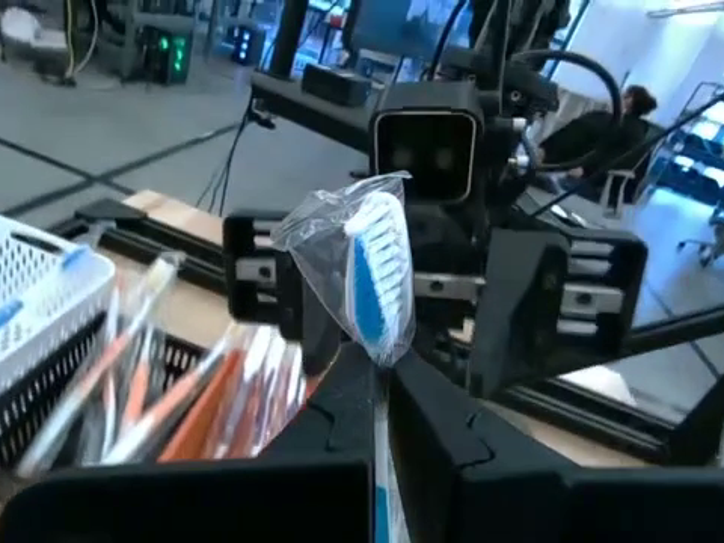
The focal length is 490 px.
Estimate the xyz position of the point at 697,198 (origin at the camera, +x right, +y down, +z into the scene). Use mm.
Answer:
(2933, -641, 4418)

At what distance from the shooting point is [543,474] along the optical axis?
0.041 meters

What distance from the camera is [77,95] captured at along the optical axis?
337.3 centimetres

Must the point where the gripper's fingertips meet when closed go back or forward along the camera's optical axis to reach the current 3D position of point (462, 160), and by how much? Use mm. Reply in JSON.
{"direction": "forward", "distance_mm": 104}

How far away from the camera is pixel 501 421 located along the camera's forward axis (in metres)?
0.071

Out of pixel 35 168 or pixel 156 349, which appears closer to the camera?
pixel 156 349

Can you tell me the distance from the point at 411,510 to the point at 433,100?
169mm

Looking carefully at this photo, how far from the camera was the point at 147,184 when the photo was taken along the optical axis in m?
2.567

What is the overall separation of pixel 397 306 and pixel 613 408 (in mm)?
575

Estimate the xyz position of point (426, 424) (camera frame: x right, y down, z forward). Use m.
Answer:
(0.009, 0.023, 0.073)

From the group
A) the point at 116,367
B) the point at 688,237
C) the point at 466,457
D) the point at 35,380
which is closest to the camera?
the point at 466,457

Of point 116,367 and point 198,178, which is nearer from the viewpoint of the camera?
point 116,367

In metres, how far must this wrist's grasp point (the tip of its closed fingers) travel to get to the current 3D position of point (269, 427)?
0.270

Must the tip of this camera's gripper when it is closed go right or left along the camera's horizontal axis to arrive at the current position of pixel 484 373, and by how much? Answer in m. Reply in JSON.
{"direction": "right", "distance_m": 0.034}

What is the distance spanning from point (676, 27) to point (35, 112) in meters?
4.532

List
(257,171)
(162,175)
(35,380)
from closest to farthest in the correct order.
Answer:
(35,380) < (162,175) < (257,171)

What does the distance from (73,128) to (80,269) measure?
9.984 feet

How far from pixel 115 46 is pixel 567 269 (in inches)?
180.90

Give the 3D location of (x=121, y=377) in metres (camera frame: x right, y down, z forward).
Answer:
(-0.173, 0.076, 0.340)

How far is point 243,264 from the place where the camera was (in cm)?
23.3

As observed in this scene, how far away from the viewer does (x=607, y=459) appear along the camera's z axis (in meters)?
0.525

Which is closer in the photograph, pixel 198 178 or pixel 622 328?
pixel 622 328

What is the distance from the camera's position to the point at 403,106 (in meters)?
0.206

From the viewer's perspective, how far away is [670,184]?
4.518 meters

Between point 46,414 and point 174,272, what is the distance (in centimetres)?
13.4

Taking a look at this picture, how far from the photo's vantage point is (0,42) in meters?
3.435

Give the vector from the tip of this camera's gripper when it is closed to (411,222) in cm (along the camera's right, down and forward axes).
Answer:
(1.8, -4.2, 11.2)
